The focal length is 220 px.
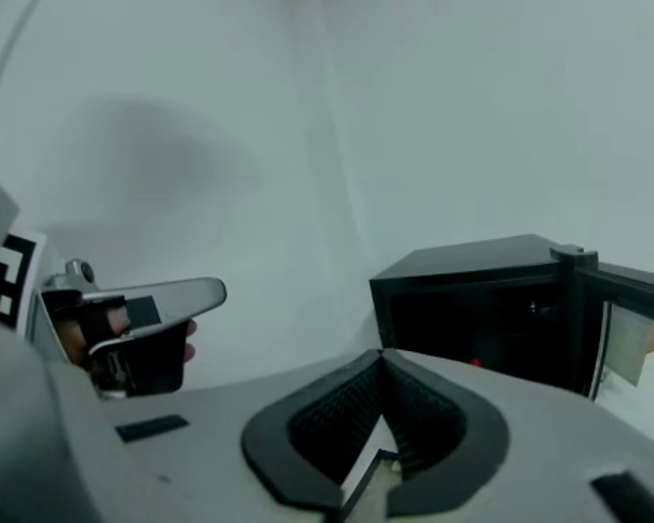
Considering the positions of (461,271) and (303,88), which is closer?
(461,271)

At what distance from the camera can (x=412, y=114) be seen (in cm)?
56.9

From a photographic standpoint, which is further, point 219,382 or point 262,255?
point 262,255

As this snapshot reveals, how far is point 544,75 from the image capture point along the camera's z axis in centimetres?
29.6

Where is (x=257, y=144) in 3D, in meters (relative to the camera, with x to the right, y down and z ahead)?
(-0.223, -0.344, 0.622)

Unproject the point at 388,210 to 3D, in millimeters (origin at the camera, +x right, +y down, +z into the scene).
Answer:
(195, -166, 679)

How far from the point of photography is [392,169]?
645mm

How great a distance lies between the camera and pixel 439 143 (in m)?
0.541

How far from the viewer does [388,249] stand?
0.703 metres

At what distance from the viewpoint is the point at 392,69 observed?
57.4 centimetres

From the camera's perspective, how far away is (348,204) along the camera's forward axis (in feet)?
2.437

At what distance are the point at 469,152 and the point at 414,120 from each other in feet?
0.676

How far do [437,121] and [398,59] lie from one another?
29.4 centimetres

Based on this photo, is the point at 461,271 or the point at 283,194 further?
the point at 283,194

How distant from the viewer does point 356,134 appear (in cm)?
69.9

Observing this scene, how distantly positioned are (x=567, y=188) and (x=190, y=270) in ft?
3.113

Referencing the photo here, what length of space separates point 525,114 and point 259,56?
2.982 feet

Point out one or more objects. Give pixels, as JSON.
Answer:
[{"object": "fridge", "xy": [487, 305]}]
